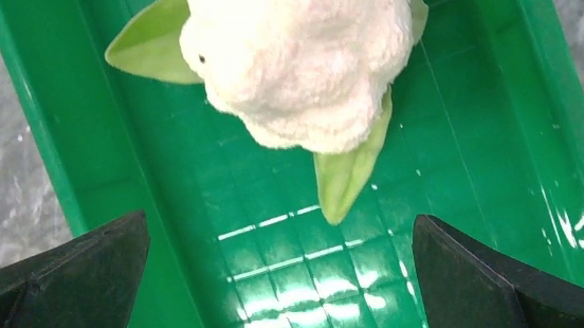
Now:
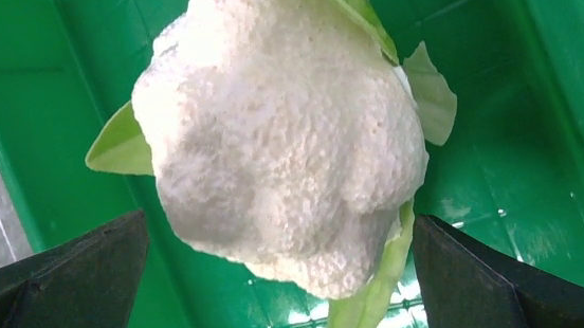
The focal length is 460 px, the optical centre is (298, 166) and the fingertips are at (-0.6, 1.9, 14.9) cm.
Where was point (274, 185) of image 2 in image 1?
[318, 36]
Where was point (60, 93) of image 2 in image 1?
[58, 9]
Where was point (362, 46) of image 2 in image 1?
out of view
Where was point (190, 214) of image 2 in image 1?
[242, 66]
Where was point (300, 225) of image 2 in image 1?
[333, 71]
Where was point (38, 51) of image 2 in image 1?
out of view
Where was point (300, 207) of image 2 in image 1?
[335, 56]
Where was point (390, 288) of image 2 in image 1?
[372, 159]
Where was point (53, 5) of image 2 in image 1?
out of view
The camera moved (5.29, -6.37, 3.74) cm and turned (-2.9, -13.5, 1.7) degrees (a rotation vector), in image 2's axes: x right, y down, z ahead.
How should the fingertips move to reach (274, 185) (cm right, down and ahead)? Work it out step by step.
Same point in image 1: (318, 36)
Lens distortion: small
With the camera's turn undone = (318, 36) rotated by (2.9, 13.5, -1.7) degrees = (427, 3)
Parallax in y = 3 − 185 = -182 px
Pixels from centre = 3 − 166 = -163 px
Depth = (focal length × move down − pixels from centre × move ahead) / parallax = (460 × (-6.37) − (-163) × 3.74) / (-182) = (-2930.2 − (-609.62)) / (-182) = -2320.58 / (-182) = 12.8 cm
Right of the camera = (x − centre x) × depth / focal length = (274 − 298) × 12.8 / 460 = -0.7 cm
Down from the camera = (y − centre y) × depth / focal length = (185 − 166) × 12.8 / 460 = 0.5 cm
From the fingertips = (right, down, depth) − fingertips = (-0.7, 0.5, 12.8) − (-0.6, 1.9, 14.9) = (-0.1, -1.4, -2.1) cm
Between the fingers? no
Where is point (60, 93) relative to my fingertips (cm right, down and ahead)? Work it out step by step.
Same point in image 1: (58, 9)
Lens distortion: small
With the camera's turn undone = (58, 9) rotated by (2.9, 13.5, -1.7) degrees = (176, 3)
Parallax in x = 176 − 60 = 116 px
Pixels from centre = 176 − 298 = -122 px
Depth = (focal length × move right − pixels from centre × move ahead) / parallax = (460 × 5.29 − (-122) × 3.74) / 116 = (2433.4 − (-456.28)) / 116 = 2889.68 / 116 = 24.9 cm
Right of the camera = (x − centre x) × depth / focal length = (60 − 298) × 24.9 / 460 = -12.9 cm
Down from the camera = (y − centre y) × depth / focal length = (93 − 166) × 24.9 / 460 = -4.0 cm
From the fingertips = (right, down, depth) − fingertips = (-12.9, -4.0, 24.9) − (-0.6, 1.9, 14.9) = (-12.3, -5.9, 10.0) cm
Between the fingers? no
